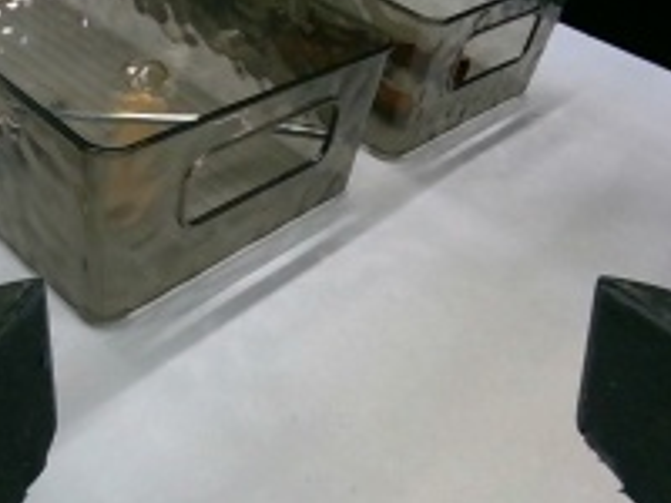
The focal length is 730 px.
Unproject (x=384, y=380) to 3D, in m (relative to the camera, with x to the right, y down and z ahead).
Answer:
(0.017, 0.047, 0.265)

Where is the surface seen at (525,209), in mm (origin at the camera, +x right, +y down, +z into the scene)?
(93, -21, 373)

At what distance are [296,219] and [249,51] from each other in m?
0.093

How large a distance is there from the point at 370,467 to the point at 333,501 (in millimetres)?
19

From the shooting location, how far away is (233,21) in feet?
1.162

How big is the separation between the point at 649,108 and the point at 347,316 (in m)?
0.311

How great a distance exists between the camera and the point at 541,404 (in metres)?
0.275

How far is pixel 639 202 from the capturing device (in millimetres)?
402

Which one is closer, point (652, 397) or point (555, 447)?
point (652, 397)

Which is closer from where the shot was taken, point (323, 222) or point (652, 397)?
point (652, 397)

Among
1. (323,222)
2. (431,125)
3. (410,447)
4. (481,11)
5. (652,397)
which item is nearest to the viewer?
(652,397)

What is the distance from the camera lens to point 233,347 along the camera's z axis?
26.1cm

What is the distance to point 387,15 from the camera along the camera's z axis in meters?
0.338

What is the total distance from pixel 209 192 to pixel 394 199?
91 millimetres

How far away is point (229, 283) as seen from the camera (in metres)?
0.284

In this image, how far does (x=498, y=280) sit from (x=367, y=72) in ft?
0.351

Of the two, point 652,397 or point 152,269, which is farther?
point 152,269

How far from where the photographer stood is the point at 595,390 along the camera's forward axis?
95mm

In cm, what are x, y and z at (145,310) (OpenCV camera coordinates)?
(-7.0, 2.2, 26.3)

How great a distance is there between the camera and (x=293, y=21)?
0.330 m

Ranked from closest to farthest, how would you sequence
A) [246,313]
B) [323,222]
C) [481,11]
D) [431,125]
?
[246,313] < [323,222] < [481,11] < [431,125]

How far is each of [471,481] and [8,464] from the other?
0.187 meters

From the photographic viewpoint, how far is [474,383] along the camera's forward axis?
27.5 centimetres
